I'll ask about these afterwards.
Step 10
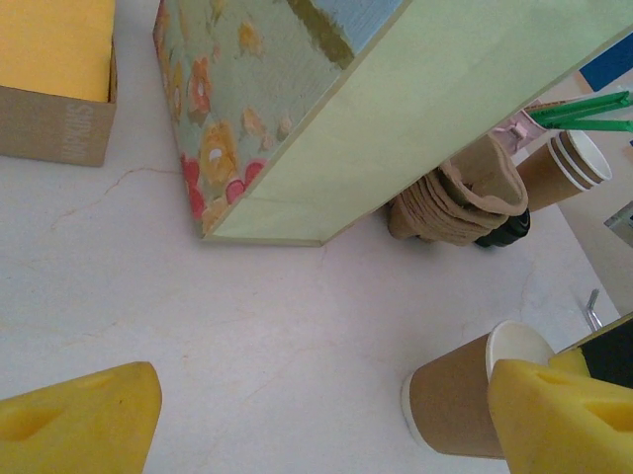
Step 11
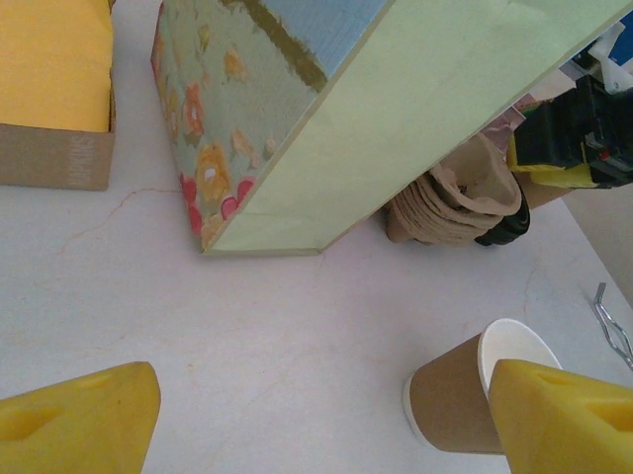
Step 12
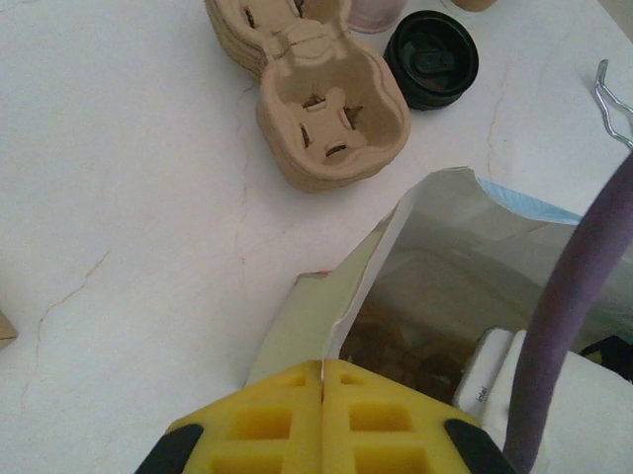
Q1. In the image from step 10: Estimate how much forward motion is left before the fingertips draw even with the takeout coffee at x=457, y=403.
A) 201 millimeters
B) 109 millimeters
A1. B)

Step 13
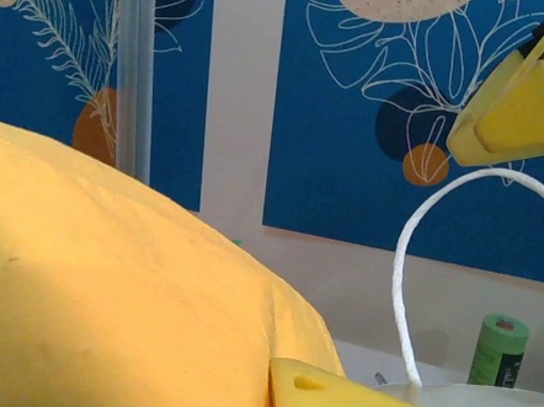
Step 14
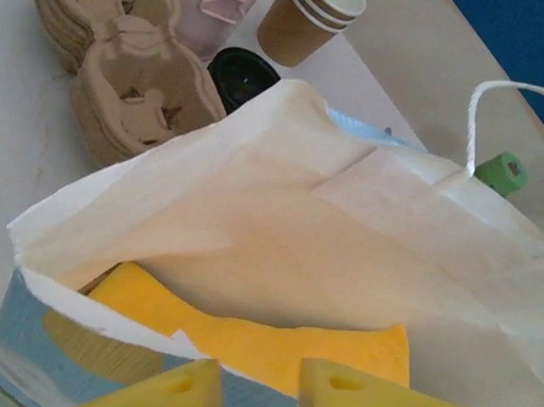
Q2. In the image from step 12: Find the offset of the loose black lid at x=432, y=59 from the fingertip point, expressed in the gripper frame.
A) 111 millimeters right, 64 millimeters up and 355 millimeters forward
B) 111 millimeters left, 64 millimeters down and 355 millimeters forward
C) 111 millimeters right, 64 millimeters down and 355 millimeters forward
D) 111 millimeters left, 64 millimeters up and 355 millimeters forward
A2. A)

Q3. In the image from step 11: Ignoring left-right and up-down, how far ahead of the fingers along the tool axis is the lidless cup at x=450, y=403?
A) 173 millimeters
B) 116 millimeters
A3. B)

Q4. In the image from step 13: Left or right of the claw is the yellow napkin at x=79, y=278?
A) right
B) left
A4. B)

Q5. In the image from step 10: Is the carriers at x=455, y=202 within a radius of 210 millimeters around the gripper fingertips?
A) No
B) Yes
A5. A)

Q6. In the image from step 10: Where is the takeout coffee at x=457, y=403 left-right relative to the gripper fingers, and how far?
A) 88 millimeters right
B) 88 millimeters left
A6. A)

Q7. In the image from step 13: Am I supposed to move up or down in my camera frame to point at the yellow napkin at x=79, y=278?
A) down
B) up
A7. B)

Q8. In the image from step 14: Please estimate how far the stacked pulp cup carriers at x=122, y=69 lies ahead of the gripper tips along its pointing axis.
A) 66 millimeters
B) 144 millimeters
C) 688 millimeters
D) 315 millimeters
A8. D)

